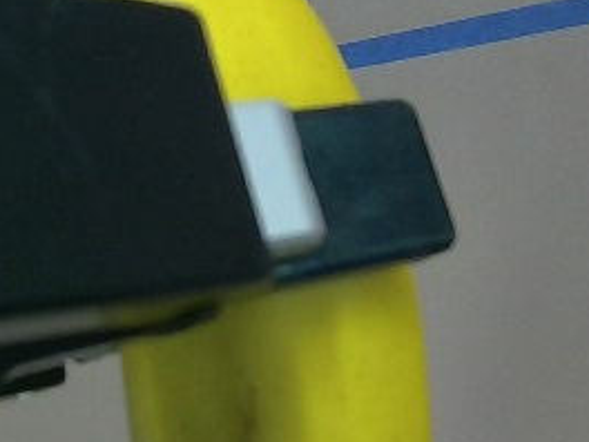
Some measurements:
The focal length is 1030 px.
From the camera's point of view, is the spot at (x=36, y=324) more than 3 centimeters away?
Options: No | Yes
Yes

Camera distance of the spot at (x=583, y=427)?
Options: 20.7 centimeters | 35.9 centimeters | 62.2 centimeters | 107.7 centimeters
35.9 centimeters

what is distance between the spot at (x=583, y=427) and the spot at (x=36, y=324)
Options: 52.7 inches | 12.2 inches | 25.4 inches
12.2 inches

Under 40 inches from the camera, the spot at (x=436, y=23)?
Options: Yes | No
Yes

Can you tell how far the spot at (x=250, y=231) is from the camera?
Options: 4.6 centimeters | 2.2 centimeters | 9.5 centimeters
9.5 centimeters

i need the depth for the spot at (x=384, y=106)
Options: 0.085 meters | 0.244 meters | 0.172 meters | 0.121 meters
0.121 meters

